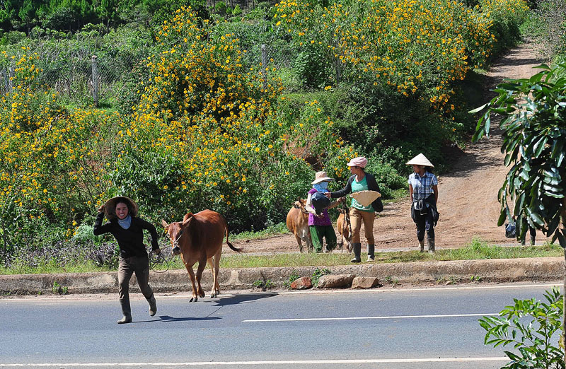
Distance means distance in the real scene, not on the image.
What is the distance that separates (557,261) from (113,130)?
12899mm

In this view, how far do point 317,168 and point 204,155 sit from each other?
12.7ft

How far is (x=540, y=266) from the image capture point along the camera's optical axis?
33.3 ft

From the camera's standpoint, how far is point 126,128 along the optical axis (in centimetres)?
1788

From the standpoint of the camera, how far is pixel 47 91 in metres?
26.6

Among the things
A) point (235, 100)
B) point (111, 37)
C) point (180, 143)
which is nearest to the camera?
point (180, 143)

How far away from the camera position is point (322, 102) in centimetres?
2253

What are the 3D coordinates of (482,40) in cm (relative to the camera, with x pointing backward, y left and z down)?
(-3381, -966, -698)

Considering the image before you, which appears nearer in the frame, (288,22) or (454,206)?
(454,206)

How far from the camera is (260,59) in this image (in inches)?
1045

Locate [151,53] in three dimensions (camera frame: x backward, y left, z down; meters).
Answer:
(-25.50, 4.83, -4.80)

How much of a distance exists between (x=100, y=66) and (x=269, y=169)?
14015mm

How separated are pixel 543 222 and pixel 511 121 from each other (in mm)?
724

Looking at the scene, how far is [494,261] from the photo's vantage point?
10.5 m

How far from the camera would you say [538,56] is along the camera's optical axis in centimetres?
4122

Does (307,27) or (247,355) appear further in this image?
(307,27)

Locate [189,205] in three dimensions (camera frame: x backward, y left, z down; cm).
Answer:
(-1669, 224, 50)

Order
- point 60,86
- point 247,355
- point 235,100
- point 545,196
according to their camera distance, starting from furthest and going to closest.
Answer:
point 60,86 > point 235,100 > point 247,355 > point 545,196

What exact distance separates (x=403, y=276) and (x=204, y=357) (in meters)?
4.23

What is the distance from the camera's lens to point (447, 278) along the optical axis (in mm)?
10539

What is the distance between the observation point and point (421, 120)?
23.9 m

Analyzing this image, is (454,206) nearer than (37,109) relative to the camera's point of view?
Yes

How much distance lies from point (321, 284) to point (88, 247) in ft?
17.0
